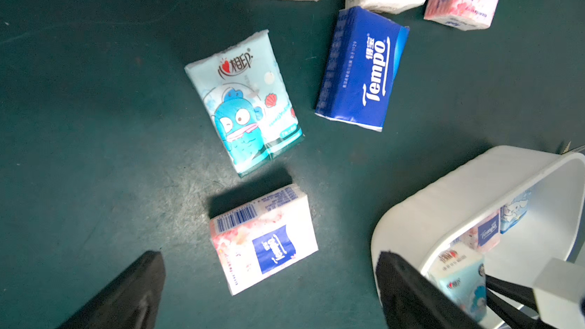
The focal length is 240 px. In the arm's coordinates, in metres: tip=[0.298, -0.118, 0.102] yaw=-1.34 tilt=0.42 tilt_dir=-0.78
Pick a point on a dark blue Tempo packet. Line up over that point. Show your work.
Dark blue Tempo packet: pixel (369, 40)
Where the gripper would land: (229, 175)
Offset right in the picture ≈ 0.094 m
Offset up in the picture ≈ 0.090 m
Picture right, in the arm's axes = (cos(yaw), sin(yaw)) = (cos(-1.34), sin(-1.34)) = (0.229, -0.973)
Picture up, in the arm's axes = (-sin(yaw), cos(yaw)) = (0.973, 0.229)
Move = offset right * picture right + offset up * picture up = 0.094 * (0.229, -0.973) + 0.090 * (0.973, 0.229) = (0.109, -0.071) m
Target = tip + move = (0.298, -0.118) + (0.109, -0.071) = (0.407, -0.189) m
Distance to move = sqrt(0.109^2 + (-0.071)^2) = 0.130 m
Lined up to begin with (within 0.02 m)? 0.130 >= 0.02, so no
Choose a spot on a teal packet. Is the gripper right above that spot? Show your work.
Teal packet: pixel (236, 79)
Where the gripper would land: (229, 175)
Offset right in the picture ≈ 0.001 m
Offset up in the picture ≈ 0.067 m
Picture right, in the arm's axes = (cos(yaw), sin(yaw)) = (cos(-1.34), sin(-1.34)) = (0.229, -0.973)
Picture up, in the arm's axes = (-sin(yaw), cos(yaw)) = (0.973, 0.229)
Move = offset right * picture right + offset up * picture up = 0.001 * (0.229, -0.973) + 0.067 * (0.973, 0.229) = (0.065, 0.014) m
Target = tip + move = (0.298, -0.118) + (0.065, 0.014) = (0.363, -0.104) m
Distance to move = sqrt(0.065^2 + 0.014^2) = 0.066 m
Lined up (within 0.02 m)? 0.066 >= 0.02, so no
